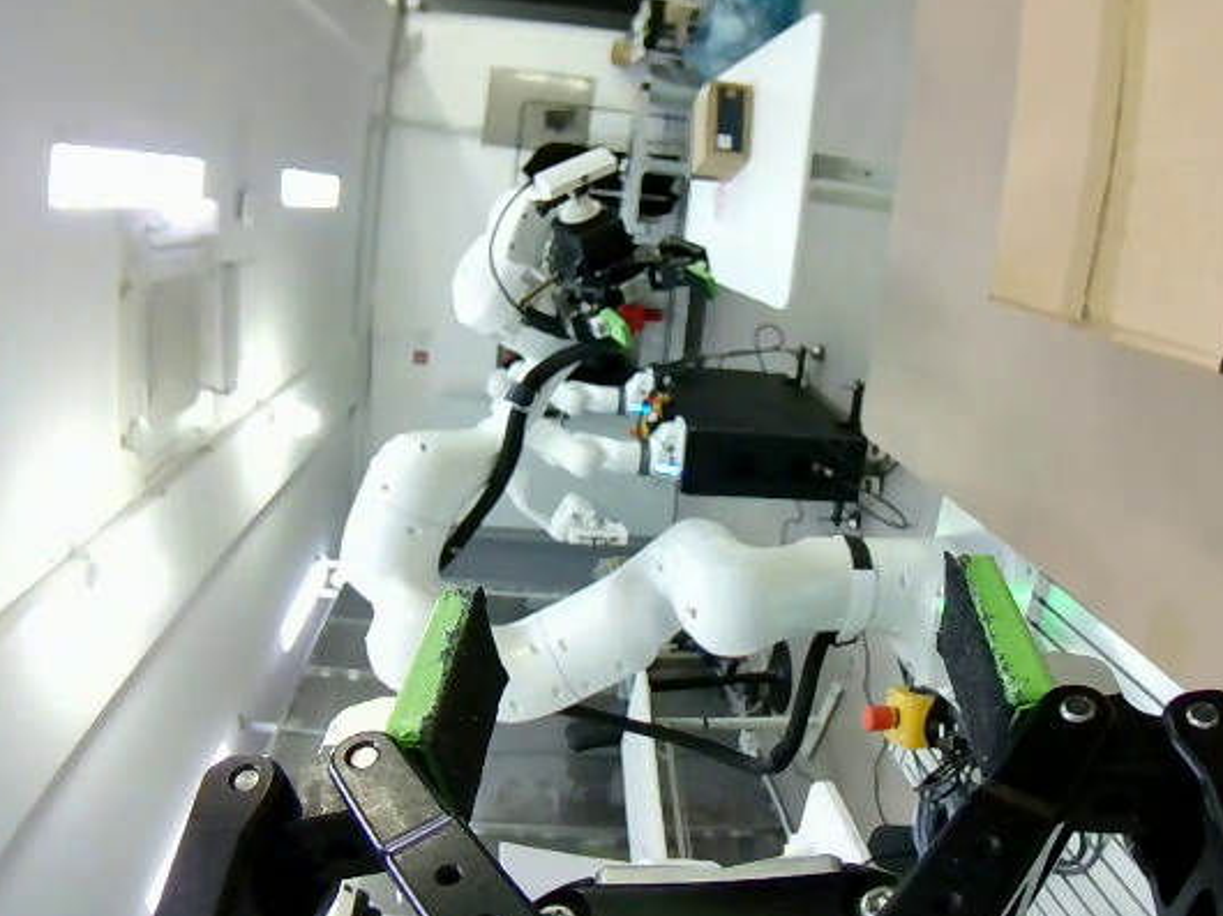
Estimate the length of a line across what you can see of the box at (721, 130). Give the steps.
True size: about 23.4 cm
Edge pixels: (719, 179), (724, 82)
Apparent size = sqrt((724 - 719)^2 + (179 - 82)^2) = 97 px
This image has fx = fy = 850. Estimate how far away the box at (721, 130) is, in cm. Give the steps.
Distance from the camera = focal length * true size / apparent size = 850 * 23.4 / 97 = 205.1 cm
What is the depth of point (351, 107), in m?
4.266
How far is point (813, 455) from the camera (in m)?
2.689
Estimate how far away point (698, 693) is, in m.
3.584
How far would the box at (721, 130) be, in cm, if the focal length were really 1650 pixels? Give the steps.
Distance from the camera = focal length * true size / apparent size = 1650 * 23.4 / 97 = 398.0 cm
